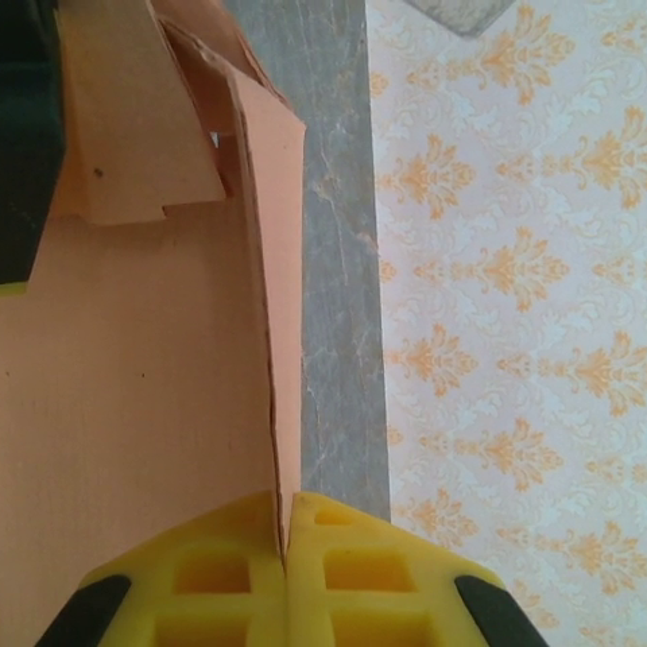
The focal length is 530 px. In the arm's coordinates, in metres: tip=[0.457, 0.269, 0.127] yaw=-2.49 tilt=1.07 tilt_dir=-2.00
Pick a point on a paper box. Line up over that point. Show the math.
Paper box: at (39, 430)
Where the gripper would land: (47, 455)
Error right in the image ≈ 0.001 m
Error up in the image ≈ 0.006 m
Image right, in the arm's axes = (cos(yaw), sin(yaw)) = (cos(-2.49), sin(-2.49)) = (-0.795, -0.606)
Image up, in the arm's axes = (-sin(yaw), cos(yaw)) = (0.606, -0.795)
Move = error right × image right + error up × image up = 0.001 × (-0.795, -0.606) + 0.006 × (0.606, -0.795) = (0.003, -0.005) m
New position = tip + move = (0.457, 0.269) + (0.003, -0.005) = (0.460, 0.264) m
Distance to move = √(0.003² + (-0.005)²) = 0.006 m
Lined up to begin with (within 0.02 m)? 0.006 < 0.02, so yes
